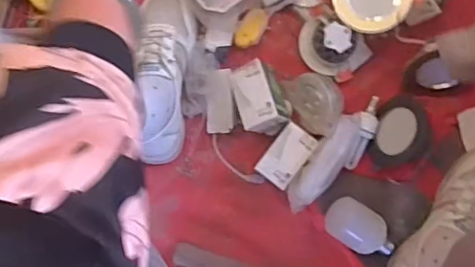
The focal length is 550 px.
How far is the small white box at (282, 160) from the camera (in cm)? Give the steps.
Endpoints: (305, 131), (267, 182)
Physical size ≈ 8.6 cm
Size in pixels = √((305 − 267)² + (182 − 131)²) = 64 px
Depth = focal length × physical size ÷ size in pixels = 550 × 8.6 ÷ 64 = 73.9 cm
